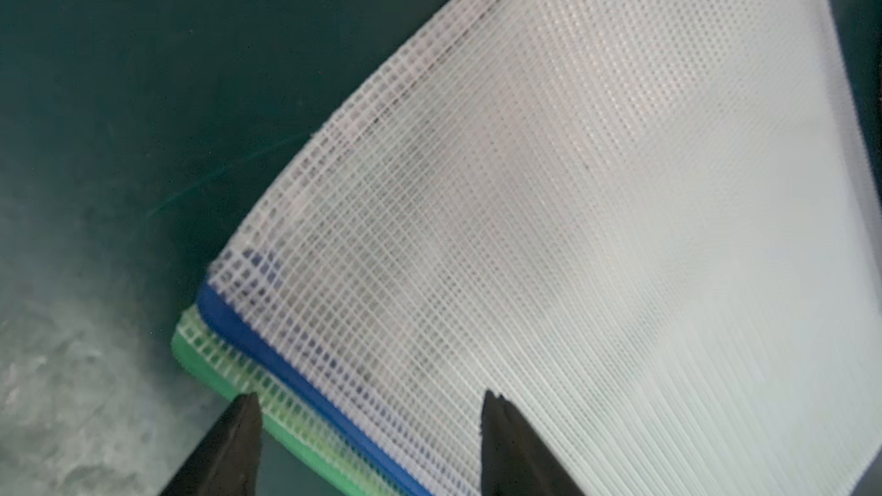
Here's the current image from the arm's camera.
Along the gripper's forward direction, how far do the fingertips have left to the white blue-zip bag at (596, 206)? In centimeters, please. 6.0 cm
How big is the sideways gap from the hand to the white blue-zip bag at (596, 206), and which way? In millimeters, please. 71 mm to the right
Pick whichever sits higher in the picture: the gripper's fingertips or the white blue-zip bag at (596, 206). the white blue-zip bag at (596, 206)
